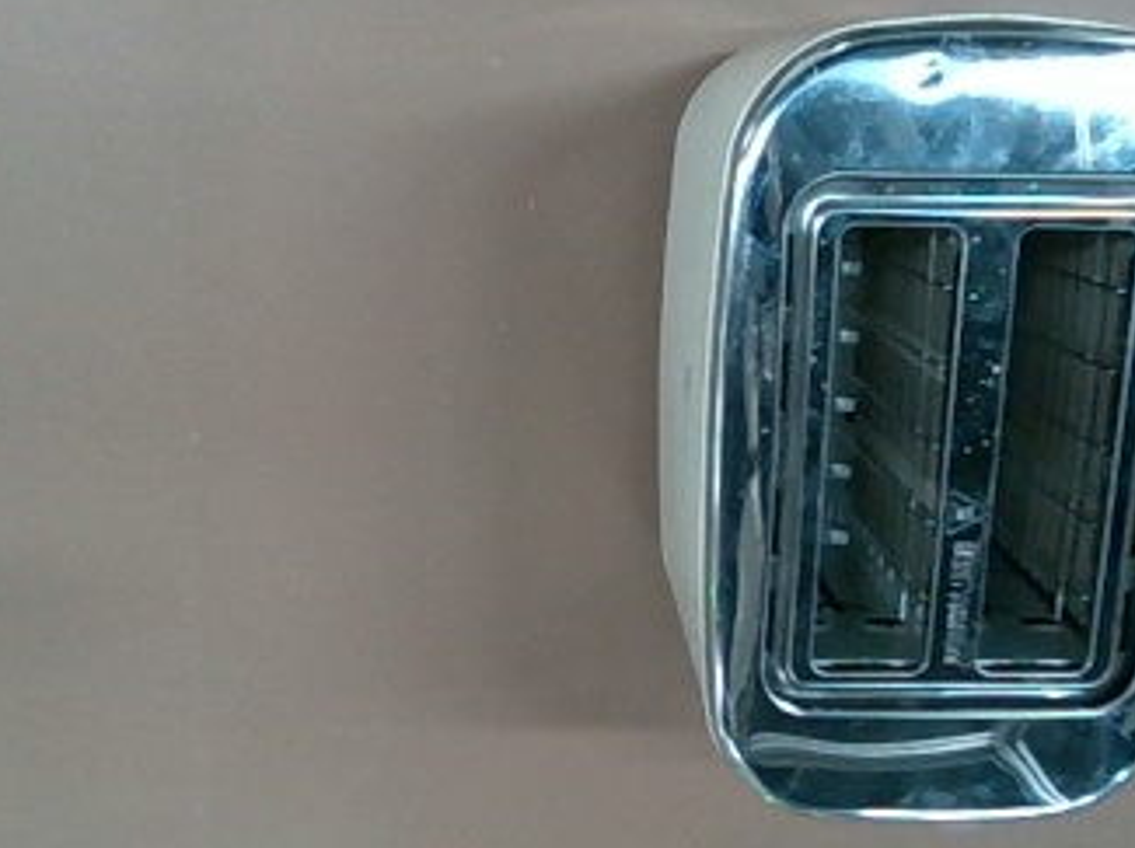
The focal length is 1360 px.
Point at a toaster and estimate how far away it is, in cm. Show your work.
Position in the image: (976, 437)
Edges: (935, 817), (958, 14)
Span in pixels = √((958 − 935)² + (817 − 14)²) = 803 px
True span ≈ 24.5 cm
Depth = focal length × true span ÷ span in pixels = 1360 × 24.5 ÷ 803 = 41.5 cm
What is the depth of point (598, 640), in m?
0.608
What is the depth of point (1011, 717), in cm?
42.3
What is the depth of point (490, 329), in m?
0.572
